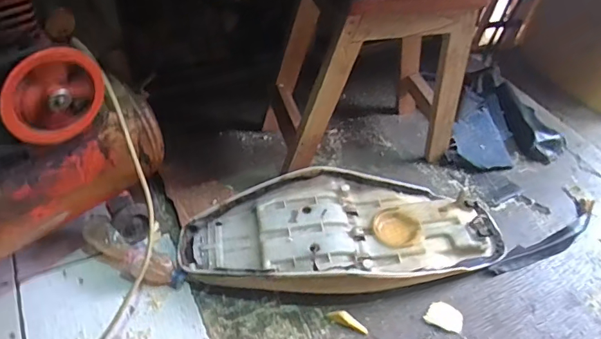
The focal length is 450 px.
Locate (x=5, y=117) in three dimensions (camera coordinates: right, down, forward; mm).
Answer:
(-398, -70, 614)

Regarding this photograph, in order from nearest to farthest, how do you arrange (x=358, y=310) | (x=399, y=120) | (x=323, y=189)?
(x=358, y=310) < (x=323, y=189) < (x=399, y=120)

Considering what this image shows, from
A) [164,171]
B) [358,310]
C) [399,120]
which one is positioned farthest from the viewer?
[399,120]

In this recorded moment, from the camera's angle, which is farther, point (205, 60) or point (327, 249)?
point (205, 60)

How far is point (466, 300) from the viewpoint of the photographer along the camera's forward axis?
929 millimetres

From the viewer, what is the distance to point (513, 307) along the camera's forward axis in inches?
36.62

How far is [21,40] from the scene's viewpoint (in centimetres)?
62.6

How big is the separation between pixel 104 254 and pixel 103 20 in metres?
0.561

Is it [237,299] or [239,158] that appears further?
[239,158]

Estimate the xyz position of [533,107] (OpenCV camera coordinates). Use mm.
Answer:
(706, -186, 1380)

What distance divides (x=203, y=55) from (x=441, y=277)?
0.887 metres

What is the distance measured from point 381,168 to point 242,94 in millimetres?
440

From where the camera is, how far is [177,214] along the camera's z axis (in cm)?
101.6

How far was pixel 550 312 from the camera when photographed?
931 mm

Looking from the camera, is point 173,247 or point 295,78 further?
point 295,78

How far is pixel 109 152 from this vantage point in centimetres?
79.6

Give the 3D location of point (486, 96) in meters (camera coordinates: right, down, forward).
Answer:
(0.557, -0.217, 1.365)

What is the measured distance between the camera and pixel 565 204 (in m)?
1.119

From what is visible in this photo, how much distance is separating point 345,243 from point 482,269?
0.308m

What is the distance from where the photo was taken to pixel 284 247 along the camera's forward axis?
0.905 m

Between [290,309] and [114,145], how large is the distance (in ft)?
1.475

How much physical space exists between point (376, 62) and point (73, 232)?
0.925 meters

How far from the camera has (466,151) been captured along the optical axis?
120.8cm
